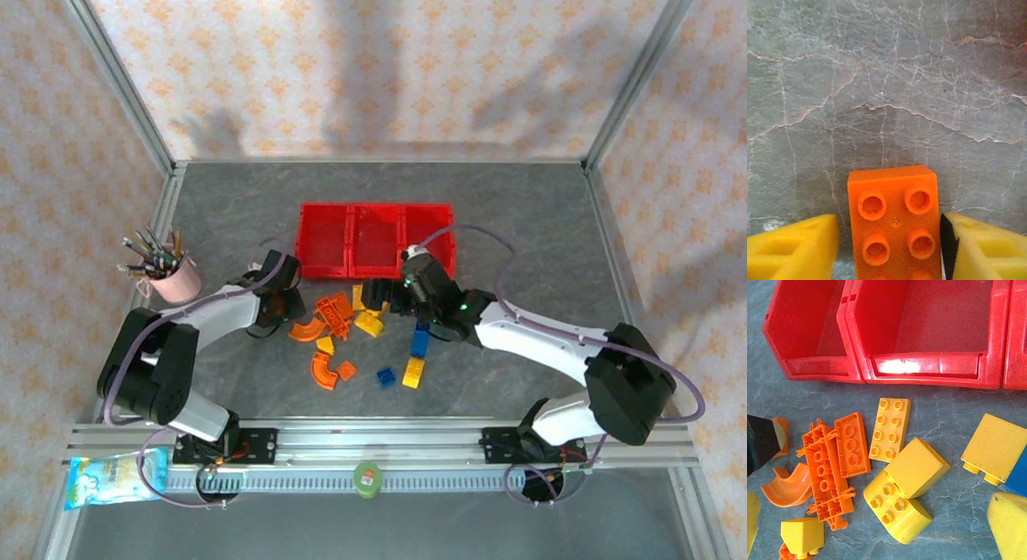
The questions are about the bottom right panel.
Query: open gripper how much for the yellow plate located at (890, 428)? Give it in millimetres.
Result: 33
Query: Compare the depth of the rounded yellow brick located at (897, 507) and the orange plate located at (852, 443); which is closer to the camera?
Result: rounded yellow brick
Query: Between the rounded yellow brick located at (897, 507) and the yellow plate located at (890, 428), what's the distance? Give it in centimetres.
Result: 7.3
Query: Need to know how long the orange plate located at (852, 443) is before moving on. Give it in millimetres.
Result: 63
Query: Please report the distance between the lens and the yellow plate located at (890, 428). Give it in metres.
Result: 0.224
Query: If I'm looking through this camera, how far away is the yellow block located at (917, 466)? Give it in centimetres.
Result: 18.0
